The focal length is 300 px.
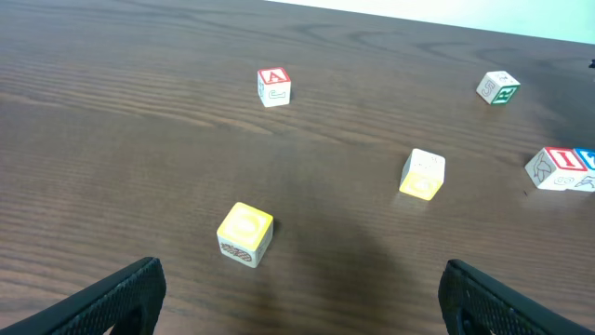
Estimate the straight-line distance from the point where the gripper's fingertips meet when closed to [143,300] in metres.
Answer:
0.044

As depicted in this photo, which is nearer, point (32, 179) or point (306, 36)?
point (32, 179)

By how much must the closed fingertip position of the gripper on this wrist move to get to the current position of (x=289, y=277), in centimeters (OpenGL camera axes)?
(-0.6, -4.6, -12.4)

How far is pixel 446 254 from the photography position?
242mm

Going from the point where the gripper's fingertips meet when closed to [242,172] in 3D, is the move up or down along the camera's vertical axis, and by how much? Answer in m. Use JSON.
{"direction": "up", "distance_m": 0.030}

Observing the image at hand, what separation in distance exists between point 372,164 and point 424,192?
5.6 centimetres

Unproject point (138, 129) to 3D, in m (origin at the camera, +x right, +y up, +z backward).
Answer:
(-0.162, 0.038, -0.302)

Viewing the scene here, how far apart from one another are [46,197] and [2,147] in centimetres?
8.3

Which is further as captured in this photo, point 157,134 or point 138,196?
point 157,134

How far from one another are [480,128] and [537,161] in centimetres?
7.1

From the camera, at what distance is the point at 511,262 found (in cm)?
24.3

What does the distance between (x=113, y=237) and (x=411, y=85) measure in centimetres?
37.6

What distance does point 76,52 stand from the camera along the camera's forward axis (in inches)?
15.03

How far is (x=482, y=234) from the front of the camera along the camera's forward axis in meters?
0.258

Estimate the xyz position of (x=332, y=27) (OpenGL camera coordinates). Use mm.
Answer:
(54, 230, -493)

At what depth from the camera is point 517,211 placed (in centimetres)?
27.8

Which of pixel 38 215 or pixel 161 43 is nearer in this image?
pixel 38 215

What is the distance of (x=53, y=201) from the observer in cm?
24.1

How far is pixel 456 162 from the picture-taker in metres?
0.313

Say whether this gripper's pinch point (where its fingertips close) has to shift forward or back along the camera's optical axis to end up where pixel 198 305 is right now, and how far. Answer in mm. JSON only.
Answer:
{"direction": "forward", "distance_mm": 105}

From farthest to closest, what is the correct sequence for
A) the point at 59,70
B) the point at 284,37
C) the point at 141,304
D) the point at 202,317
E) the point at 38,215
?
1. the point at 284,37
2. the point at 59,70
3. the point at 38,215
4. the point at 202,317
5. the point at 141,304

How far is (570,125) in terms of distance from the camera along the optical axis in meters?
0.375

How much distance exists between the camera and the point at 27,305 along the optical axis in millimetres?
192

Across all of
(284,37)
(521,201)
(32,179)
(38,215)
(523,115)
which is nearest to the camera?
(38,215)

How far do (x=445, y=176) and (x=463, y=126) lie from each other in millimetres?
93

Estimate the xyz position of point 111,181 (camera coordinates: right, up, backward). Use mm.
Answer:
(-163, -12, -259)

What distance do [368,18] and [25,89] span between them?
0.501 meters
